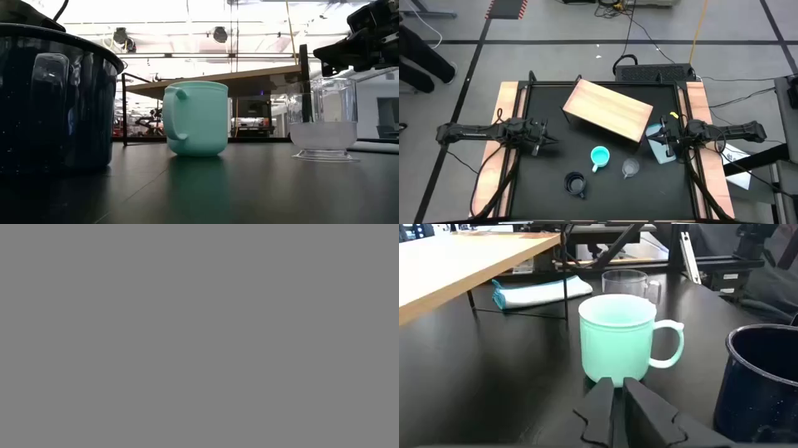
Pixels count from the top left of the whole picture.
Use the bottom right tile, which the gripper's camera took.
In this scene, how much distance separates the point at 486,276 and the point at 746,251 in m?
0.780

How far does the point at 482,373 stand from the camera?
0.341 m

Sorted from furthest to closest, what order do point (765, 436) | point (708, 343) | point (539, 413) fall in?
point (708, 343) > point (539, 413) > point (765, 436)

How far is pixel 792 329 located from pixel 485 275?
0.294 metres

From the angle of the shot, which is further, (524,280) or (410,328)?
(524,280)

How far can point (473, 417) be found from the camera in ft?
0.902

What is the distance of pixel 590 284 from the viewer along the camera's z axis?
658 millimetres

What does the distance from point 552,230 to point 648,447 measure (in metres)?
0.475

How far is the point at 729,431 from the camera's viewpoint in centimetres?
23.6

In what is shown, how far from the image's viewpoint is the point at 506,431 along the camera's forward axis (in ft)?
0.847

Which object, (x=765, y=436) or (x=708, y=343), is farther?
(x=708, y=343)

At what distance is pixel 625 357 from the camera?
0.280 m

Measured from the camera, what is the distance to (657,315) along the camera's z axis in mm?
491

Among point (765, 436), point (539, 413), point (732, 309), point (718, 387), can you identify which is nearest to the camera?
point (765, 436)

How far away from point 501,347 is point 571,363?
0.115 m

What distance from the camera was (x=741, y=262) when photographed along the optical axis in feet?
2.565

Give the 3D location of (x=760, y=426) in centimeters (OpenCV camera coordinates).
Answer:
(12.8, 7.1, 20.9)

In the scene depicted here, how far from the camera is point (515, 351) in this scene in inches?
15.24

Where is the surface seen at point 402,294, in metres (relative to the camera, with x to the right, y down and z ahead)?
(-0.145, -0.031, 0.195)

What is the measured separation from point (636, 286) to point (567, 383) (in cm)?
31.3

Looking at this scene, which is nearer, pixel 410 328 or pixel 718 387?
pixel 718 387

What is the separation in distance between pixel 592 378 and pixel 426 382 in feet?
0.677

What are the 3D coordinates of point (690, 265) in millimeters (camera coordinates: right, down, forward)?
(233, -177, 690)
